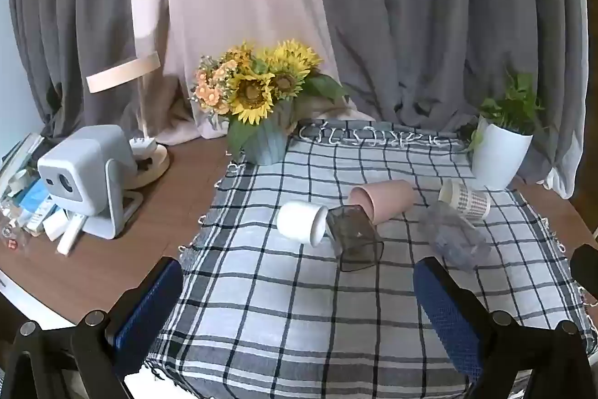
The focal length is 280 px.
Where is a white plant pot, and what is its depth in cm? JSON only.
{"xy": [500, 155], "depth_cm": 49.4}
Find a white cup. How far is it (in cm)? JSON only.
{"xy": [301, 221], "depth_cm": 41.3}
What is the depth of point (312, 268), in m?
0.409
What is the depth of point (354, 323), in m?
0.327
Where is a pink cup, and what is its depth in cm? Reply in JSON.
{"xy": [383, 198], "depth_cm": 44.2}
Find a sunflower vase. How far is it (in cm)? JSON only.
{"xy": [265, 139], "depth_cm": 60.4}
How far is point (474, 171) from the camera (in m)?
0.590
